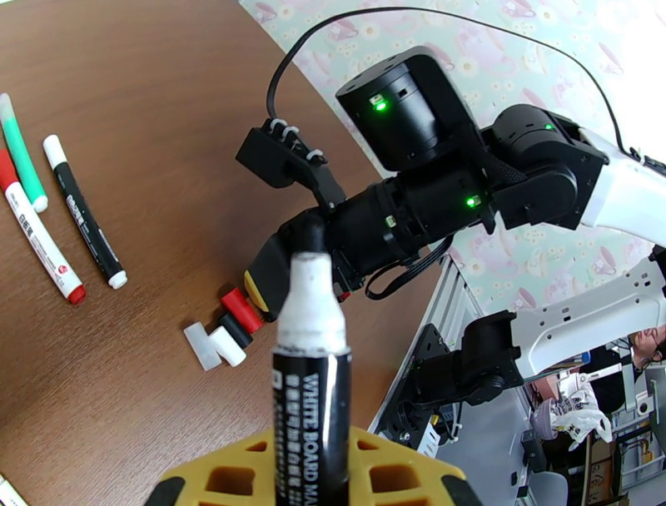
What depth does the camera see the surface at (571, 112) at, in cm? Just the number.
43.3
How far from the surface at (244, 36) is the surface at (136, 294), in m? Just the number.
0.484
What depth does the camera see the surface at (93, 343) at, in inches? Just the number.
7.9
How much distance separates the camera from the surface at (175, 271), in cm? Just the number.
26.8
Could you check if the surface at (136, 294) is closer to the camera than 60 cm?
Yes
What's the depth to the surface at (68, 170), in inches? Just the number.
8.5
